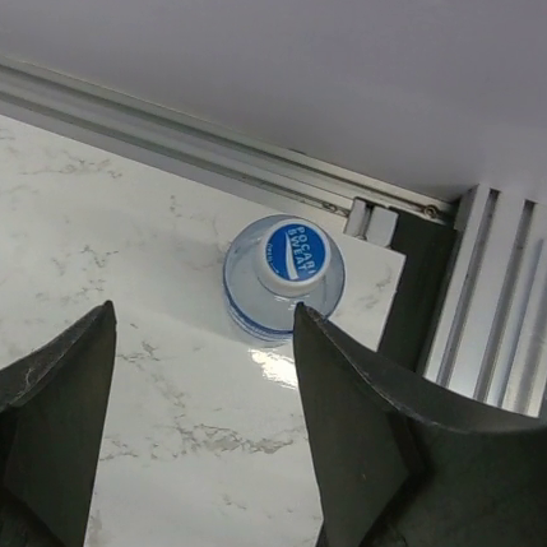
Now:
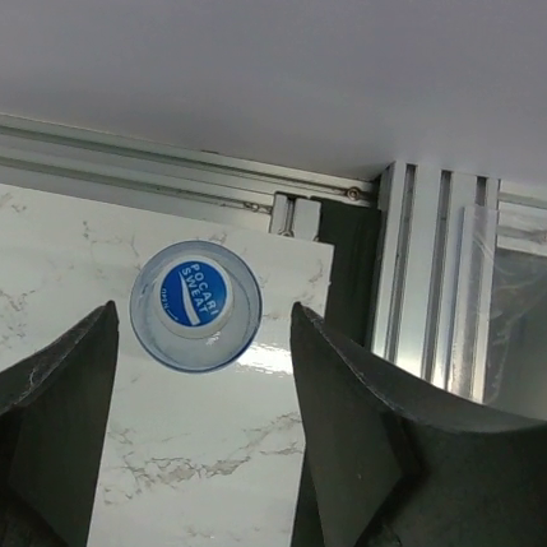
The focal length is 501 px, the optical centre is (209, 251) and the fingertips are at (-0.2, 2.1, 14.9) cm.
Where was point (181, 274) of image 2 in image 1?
[287, 234]
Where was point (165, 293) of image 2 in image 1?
[270, 248]
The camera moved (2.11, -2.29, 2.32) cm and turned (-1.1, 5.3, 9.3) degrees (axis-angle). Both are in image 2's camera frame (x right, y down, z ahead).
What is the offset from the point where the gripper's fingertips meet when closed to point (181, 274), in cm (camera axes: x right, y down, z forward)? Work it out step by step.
Same point in image 1: (287, 234)
Lens distortion: small
Without the rotation = (287, 234) rotated by (1.1, -5.3, -9.3) degrees = (236, 216)
Parallax in y = 216 − 274 = -58 px
Pixels from centre = 216 − 251 = -35 px
Depth = (focal length × move down − pixels from centre × move ahead) / parallax = (501 × (-2.29) − (-35) × 2.32) / (-58) = (-1147.29 − (-81.2)) / (-58) = -1066.09 / (-58) = 18.4 cm
Right of the camera = (x − centre x) × depth / focal length = (181 − 209) × 18.4 / 501 = -1.0 cm
Down from the camera = (y − centre y) × depth / focal length = (274 − 251) × 18.4 / 501 = 0.8 cm
From the fingertips = (right, down, depth) − fingertips = (-1.0, 0.8, 18.4) − (-0.2, 2.1, 14.9) = (-0.8, -1.3, 3.5) cm
Between the fingers? no
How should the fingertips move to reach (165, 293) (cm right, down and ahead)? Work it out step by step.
Same point in image 1: (270, 248)
Lens distortion: small
Without the rotation = (270, 248) rotated by (1.1, -5.3, -9.3) degrees = (222, 232)
Parallax in y = 232 − 293 = -61 px
Pixels from centre = 232 − 251 = -19 px
Depth = (focal length × move down − pixels from centre × move ahead) / parallax = (501 × (-2.29) − (-19) × 2.32) / (-61) = (-1147.29 − (-44.08)) / (-61) = -1103.21 / (-61) = 18.1 cm
Right of the camera = (x − centre x) × depth / focal length = (165 − 209) × 18.1 / 501 = -1.6 cm
Down from the camera = (y − centre y) × depth / focal length = (293 − 251) × 18.1 / 501 = 1.5 cm
From the fingertips = (right, down, depth) − fingertips = (-1.6, 1.5, 18.1) − (-0.2, 2.1, 14.9) = (-1.4, -0.6, 3.2) cm
Between the fingers? no
